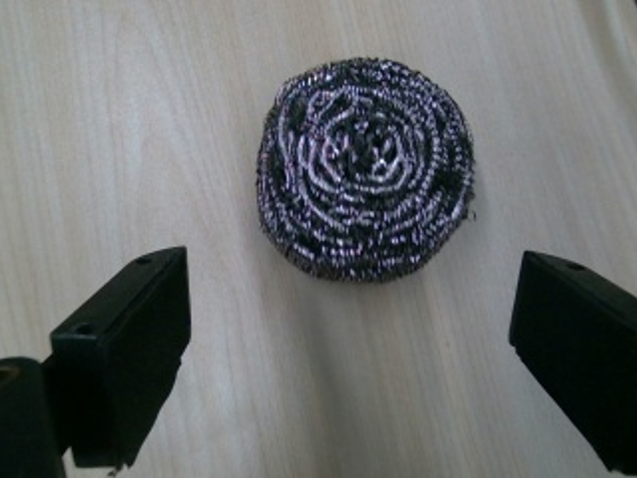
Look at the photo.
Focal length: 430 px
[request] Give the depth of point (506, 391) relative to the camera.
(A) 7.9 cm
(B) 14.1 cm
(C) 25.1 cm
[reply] (B)
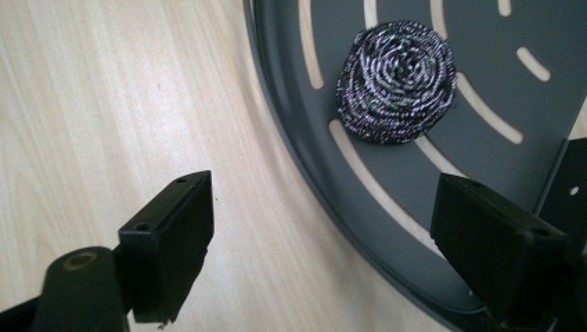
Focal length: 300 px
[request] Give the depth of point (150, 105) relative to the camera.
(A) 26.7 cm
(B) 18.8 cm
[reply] (B)
